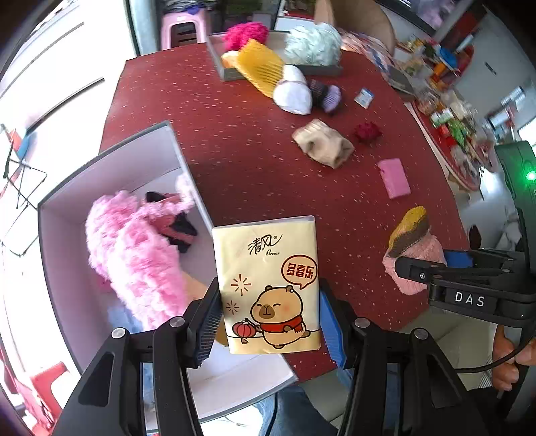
**If a tool must reach the sock at (410, 248) from the side not facing the fluffy pink plush, is that left or right, from the camera's view? Return JSON.**
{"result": "right"}

**Suppose a leash fixed at the camera lets a toy go as far as the yellow tissue pack at most. Could the toy get to the fluffy pink plush? Return JSON.**
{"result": "no"}

**A crop window is centered on the yellow tissue pack. To re-center it on the sock at (410, 248), which way should it slide, left or right? Return JSON.**
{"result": "right"}

**If the robot finishes with the fluffy pink plush and moves on to the yellow tissue pack, is its sideways motion in the image to the left or right? Return JSON.**
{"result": "right"}

